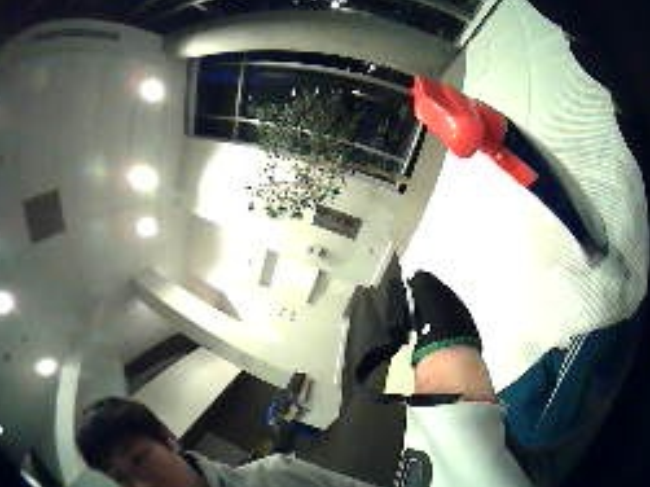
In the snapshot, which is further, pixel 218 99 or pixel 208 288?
pixel 208 288

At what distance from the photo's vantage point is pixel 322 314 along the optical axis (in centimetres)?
378.6

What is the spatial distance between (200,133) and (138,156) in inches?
55.34

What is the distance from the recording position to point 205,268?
3954 mm

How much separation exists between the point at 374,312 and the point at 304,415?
1.61 meters

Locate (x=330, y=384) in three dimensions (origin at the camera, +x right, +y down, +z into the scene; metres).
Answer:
(0.108, 1.934, 2.382)

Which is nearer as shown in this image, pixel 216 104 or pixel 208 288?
pixel 216 104

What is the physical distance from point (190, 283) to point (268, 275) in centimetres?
230.0

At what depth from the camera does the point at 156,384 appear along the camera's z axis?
8.976 ft

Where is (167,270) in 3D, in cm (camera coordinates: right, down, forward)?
(-346.5, 60.4, 358.9)

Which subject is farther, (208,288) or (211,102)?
(208,288)

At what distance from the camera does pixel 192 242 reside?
382.1 centimetres

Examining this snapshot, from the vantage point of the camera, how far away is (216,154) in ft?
9.69

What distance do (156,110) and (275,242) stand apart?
300.1 cm

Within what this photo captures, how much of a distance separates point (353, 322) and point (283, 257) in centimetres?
167.4

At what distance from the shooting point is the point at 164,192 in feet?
9.66

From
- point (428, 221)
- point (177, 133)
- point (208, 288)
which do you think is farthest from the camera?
point (208, 288)

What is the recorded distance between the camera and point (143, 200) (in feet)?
8.36

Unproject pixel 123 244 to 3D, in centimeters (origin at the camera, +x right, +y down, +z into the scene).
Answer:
(-336.5, 1.2, 234.3)

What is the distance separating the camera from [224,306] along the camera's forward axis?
418.4cm

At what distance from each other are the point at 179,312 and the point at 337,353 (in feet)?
8.80

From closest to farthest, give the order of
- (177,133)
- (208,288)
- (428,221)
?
(428,221)
(177,133)
(208,288)

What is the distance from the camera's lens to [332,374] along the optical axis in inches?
101.08
